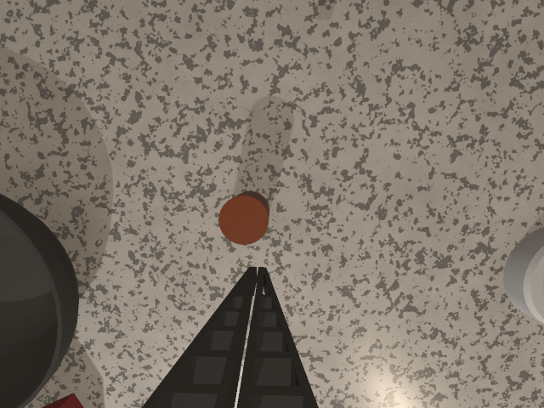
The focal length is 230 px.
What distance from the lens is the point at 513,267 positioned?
0.666ft

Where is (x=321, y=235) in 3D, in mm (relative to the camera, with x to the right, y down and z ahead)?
(45, 28, 207)

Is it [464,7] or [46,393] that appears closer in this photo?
[464,7]

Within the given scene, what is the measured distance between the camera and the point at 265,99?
19.3cm

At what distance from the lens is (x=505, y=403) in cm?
22.8

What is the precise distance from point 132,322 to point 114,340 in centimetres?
2.6

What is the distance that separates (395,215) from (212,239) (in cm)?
16.6

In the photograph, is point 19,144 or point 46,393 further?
point 46,393

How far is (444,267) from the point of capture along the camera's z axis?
0.691 ft

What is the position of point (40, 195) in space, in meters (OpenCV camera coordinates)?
(-0.205, -0.007, 0.204)

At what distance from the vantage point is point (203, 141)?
19.7 centimetres

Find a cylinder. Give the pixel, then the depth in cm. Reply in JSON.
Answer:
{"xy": [245, 218], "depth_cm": 16.0}

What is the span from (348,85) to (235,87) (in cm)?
9.5

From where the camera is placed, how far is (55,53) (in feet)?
0.619

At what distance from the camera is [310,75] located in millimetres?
190

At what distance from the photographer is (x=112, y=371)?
225 mm

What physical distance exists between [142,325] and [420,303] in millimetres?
264
